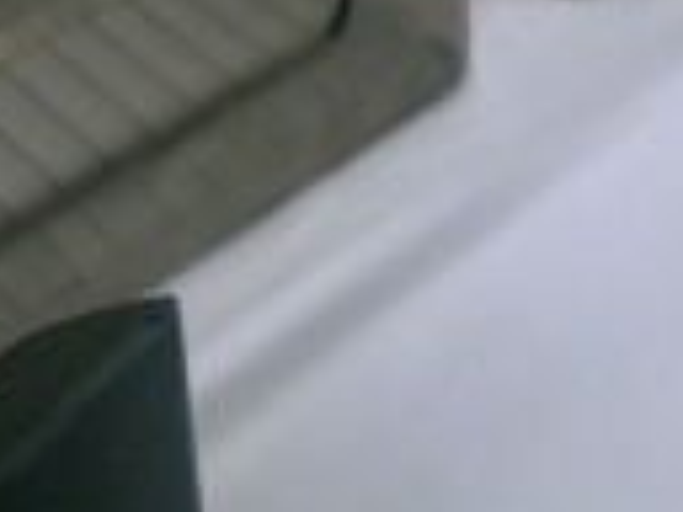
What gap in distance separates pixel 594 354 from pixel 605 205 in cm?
3.5

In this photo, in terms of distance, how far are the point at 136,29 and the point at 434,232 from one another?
8.3 centimetres

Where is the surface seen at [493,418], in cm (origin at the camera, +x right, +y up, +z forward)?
(2.5, -2.7, 19.0)

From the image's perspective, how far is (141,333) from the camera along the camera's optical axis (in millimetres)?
91

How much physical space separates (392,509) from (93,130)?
0.10 metres

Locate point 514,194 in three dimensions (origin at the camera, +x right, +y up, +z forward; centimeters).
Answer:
(3.4, 1.2, 22.1)

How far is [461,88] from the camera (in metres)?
0.24

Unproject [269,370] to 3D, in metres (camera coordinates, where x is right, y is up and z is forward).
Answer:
(-0.011, -0.019, 0.202)

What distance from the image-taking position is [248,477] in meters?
0.19

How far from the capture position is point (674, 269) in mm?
205

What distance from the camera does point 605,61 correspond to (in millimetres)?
242

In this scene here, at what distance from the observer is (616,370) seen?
0.19m

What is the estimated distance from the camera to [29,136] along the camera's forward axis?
9.42 inches

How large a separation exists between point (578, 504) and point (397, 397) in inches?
1.40

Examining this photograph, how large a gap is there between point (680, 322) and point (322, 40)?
79 millimetres

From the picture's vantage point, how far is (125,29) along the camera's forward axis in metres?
0.26

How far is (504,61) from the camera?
245mm

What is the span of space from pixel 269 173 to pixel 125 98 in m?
0.04
